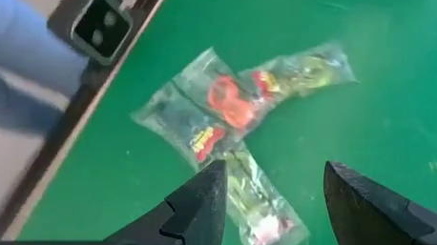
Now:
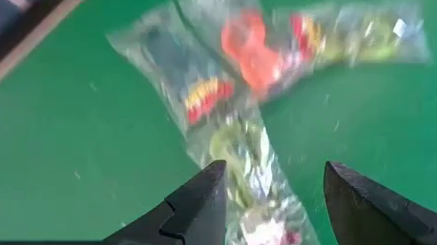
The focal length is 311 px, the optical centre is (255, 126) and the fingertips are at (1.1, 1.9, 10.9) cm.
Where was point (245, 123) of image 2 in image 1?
[236, 153]
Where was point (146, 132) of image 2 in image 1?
[170, 174]
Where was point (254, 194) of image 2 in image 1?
[251, 199]
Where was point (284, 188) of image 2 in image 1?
[273, 191]
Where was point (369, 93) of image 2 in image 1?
[318, 113]
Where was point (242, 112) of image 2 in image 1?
[233, 146]
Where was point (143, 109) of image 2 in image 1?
[164, 159]
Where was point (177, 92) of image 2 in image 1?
[186, 142]
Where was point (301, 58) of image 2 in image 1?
[265, 99]
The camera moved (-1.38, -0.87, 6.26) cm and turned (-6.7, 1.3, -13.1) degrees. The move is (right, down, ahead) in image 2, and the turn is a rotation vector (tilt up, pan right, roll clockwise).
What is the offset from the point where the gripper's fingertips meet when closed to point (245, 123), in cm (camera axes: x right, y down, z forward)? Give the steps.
Match in image 1: (236, 153)
Lens distortion: small
Corrected for the turn = (236, 153) rotated by (6.7, -1.3, 13.1) degrees = (228, 111)
Shift in x = 228 - 245 = -17 px
Pixels from centre = 228 - 255 = -27 px
Depth = (focal length · move right - pixels from centre · move ahead) / shift = (311 · (-1.38) - (-27) · 6.26) / (-17) = (-429.18 - (-169.02)) / (-17) = -260.16 / (-17) = 15.3 cm
Right of the camera = (x - centre x) · depth / focal length = (245 - 255) · 15.3 / 311 = -0.5 cm
Down from the camera = (y - centre y) · depth / focal length = (123 - 126) · 15.3 / 311 = -0.1 cm
From the fingertips = (right, down, depth) - fingertips = (-0.5, -0.1, 15.3) - (1.1, 1.9, 10.9) = (-1.6, -2.0, 4.4) cm
Between the fingers? no
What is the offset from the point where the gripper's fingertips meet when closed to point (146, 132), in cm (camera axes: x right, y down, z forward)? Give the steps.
Match in image 1: (170, 174)
Lens distortion: small
Corrected for the turn = (170, 174) rotated by (6.7, -1.3, 13.1) degrees = (159, 117)
Shift in y = 117 - 132 = -15 px
Pixels from centre = 117 - 126 = -9 px
Depth = (focal length · move down - pixels from centre · move ahead) / shift = (311 · (-0.87) - (-9) · 6.26) / (-15) = (-270.57 - (-56.34)) / (-15) = -214.23 / (-15) = 14.3 cm
Right of the camera = (x - centre x) · depth / focal length = (146 - 255) · 14.3 / 311 = -5.0 cm
Down from the camera = (y - centre y) · depth / focal length = (132 - 126) · 14.3 / 311 = 0.3 cm
From the fingertips = (right, down, depth) - fingertips = (-5.0, 0.3, 14.3) - (1.1, 1.9, 10.9) = (-6.1, -1.6, 3.4) cm
Between the fingers? no
